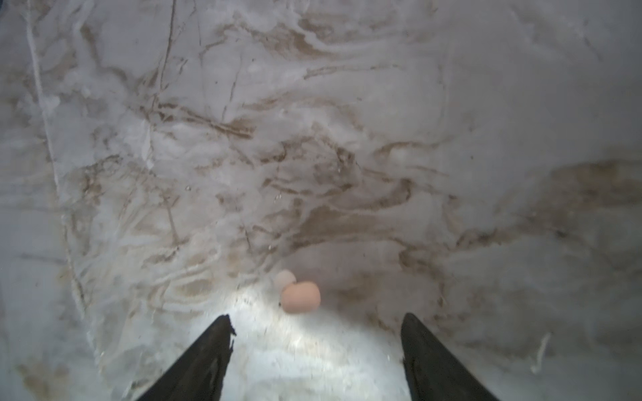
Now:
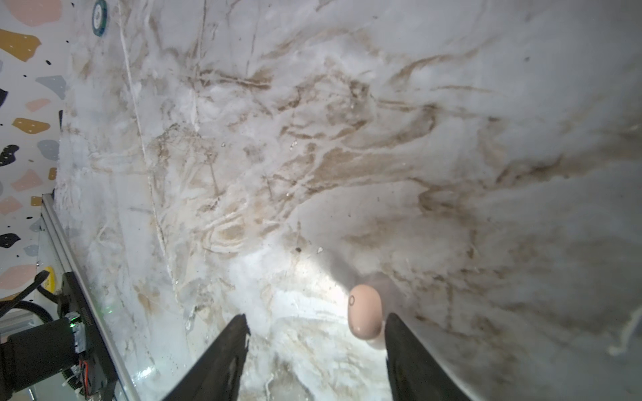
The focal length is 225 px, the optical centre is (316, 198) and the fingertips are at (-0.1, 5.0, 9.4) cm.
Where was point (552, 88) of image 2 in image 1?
[488, 180]
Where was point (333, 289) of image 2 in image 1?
[320, 343]
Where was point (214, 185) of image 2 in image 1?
[172, 233]
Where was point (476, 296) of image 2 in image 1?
[446, 338]
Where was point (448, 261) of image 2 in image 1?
[424, 309]
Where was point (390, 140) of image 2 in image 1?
[373, 204]
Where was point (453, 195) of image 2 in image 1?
[426, 254]
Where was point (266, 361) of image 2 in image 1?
out of view
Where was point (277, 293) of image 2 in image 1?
[254, 354]
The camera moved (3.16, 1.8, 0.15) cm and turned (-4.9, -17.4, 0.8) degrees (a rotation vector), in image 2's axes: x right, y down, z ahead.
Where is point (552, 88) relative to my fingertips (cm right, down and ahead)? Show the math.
In image 1: (488, 180)
Lens distortion: small
With the camera's turn undone = (488, 180) rotated by (4.9, 17.4, -0.8) degrees = (639, 146)
Parallax in x = 639 - 552 = 87 px
Pixels from centre = 639 - 316 = 323 px
Depth = (focal length * move right - pixels from centre * move ahead) / parallax = (225 * 3.16 - 323 * 0.15) / 87 = (711 - 48.45) / 87 = 662.55 / 87 = 7.6 cm
Right of the camera ~ 8.0 cm
Down from the camera ~ -3.5 cm
Offset = (right, down, depth) - fingertips = (8.0, -3.5, 7.6) - (-0.1, 5.0, 9.4) = (8.1, -8.5, -1.8) cm
Would closing now pinch that exact spot? no
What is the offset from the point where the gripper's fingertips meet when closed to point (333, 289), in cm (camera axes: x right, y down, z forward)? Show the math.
In image 1: (320, 343)
Lens distortion: small
With the camera's turn undone = (320, 343) rotated by (4.9, 17.4, -0.8) degrees = (391, 323)
Parallax in x = 391 - 333 = 58 px
Pixels from centre = 391 - 316 = 75 px
Depth = (focal length * move right - pixels from centre * move ahead) / parallax = (225 * 3.16 - 75 * 0.15) / 58 = (711 - 11.25) / 58 = 699.75 / 58 = 12.1 cm
Right of the camera ~ 0.9 cm
Down from the camera ~ 4.6 cm
Offset = (right, down, depth) - fingertips = (0.9, 4.6, 12.1) - (-0.1, 5.0, 9.4) = (1.0, -0.4, 2.7) cm
Would closing now pinch that exact spot? no
